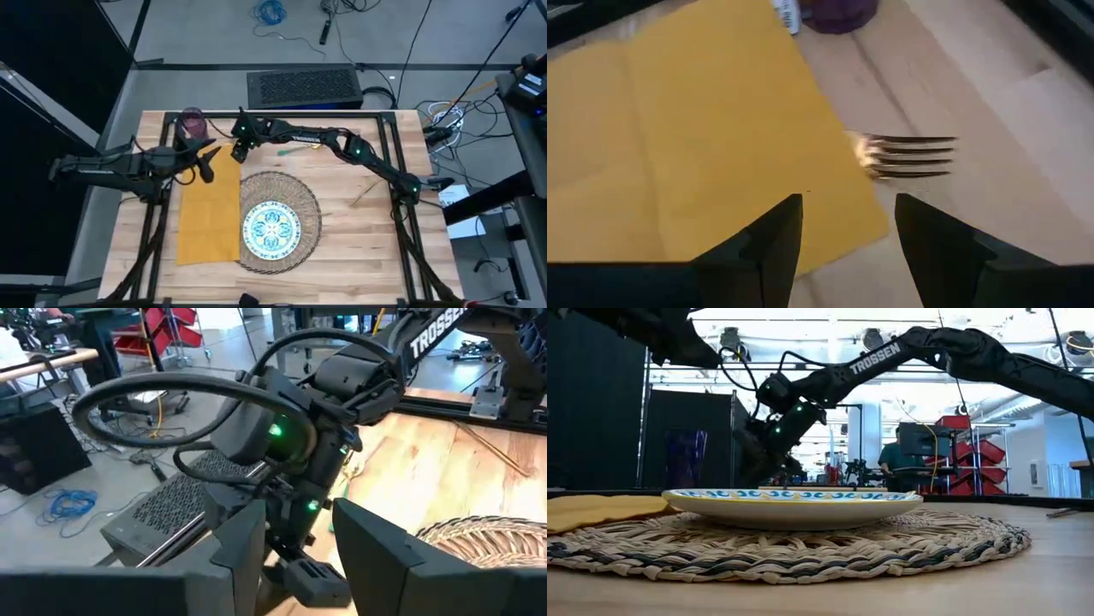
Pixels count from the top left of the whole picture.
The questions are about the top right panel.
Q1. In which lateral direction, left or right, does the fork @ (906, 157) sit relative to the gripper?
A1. right

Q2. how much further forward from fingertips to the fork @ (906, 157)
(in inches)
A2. 2.0 in

